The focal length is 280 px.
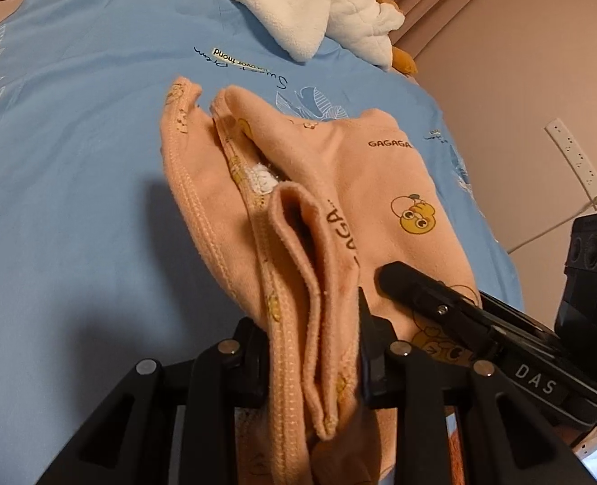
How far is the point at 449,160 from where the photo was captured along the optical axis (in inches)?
26.57

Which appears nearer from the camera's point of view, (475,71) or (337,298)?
(337,298)

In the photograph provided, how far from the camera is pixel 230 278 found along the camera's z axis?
9.5 centimetres

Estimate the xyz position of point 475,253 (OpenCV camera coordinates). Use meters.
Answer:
(0.375, 0.029, 0.506)

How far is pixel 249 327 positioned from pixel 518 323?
0.526 ft

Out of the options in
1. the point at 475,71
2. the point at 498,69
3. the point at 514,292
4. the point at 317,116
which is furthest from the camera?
the point at 475,71

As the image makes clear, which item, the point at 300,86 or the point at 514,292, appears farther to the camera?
the point at 514,292

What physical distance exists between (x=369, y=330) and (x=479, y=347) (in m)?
0.051

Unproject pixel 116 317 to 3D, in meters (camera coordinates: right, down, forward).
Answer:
(-0.118, 0.050, 0.147)

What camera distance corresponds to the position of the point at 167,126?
0.341 feet

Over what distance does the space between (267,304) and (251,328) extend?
12 mm

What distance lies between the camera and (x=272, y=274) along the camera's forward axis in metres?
0.090

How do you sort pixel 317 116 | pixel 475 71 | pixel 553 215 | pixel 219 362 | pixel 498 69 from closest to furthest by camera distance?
1. pixel 219 362
2. pixel 317 116
3. pixel 553 215
4. pixel 498 69
5. pixel 475 71

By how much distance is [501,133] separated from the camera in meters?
0.921

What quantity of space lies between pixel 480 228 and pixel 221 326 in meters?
0.675

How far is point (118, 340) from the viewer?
141 mm

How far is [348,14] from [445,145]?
18.13 inches

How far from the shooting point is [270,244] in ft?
0.316

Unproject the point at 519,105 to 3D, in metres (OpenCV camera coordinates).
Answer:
(0.978, -0.600, 0.823)

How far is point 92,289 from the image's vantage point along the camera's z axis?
14.5cm

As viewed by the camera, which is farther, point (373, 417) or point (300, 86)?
point (300, 86)

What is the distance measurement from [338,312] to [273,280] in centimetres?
2.3

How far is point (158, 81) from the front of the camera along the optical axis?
258mm
